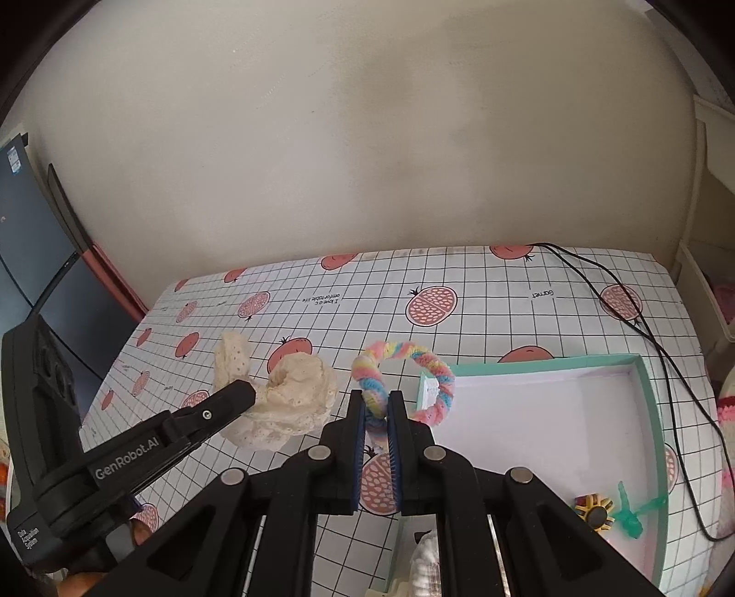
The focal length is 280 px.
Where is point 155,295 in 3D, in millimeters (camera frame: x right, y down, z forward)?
(-1016, -128, 1051)

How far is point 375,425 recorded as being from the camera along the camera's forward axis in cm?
11.6

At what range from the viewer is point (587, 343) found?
23.6 centimetres

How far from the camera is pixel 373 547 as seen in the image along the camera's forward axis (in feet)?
0.60

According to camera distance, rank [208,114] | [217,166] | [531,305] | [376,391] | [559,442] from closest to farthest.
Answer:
[376,391] → [559,442] → [531,305] → [208,114] → [217,166]

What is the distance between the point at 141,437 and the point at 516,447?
25.3 centimetres

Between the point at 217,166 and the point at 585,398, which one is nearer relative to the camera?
the point at 585,398

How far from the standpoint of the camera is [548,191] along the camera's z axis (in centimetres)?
32.7

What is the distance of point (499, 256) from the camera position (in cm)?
36.4

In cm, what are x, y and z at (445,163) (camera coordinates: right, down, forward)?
(11.1, -23.5, 36.1)

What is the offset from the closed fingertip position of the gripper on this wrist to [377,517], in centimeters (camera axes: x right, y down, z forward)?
(0.5, 13.2, 7.2)

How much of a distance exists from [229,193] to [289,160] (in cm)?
19.0

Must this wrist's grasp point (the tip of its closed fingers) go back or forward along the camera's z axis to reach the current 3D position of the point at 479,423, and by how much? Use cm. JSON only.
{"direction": "forward", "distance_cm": 9.8}

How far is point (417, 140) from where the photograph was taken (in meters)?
0.35

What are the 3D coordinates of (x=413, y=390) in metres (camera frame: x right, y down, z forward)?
(0.043, 0.069, 0.277)

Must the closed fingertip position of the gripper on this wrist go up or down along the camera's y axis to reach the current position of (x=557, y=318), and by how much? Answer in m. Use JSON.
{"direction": "up", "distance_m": 0.041}

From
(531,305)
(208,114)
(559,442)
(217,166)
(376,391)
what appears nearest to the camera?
(376,391)

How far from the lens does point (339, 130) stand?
366 mm

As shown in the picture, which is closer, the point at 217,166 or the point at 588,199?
the point at 588,199

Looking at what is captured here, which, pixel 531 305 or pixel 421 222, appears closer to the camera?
pixel 531 305

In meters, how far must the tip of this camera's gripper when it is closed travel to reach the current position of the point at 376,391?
0.01

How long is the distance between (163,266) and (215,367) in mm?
979

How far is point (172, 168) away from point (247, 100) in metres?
0.32

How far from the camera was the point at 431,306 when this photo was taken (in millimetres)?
345

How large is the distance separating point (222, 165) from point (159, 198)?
31.8cm

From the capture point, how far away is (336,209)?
0.48 meters

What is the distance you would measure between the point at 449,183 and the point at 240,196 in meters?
0.43
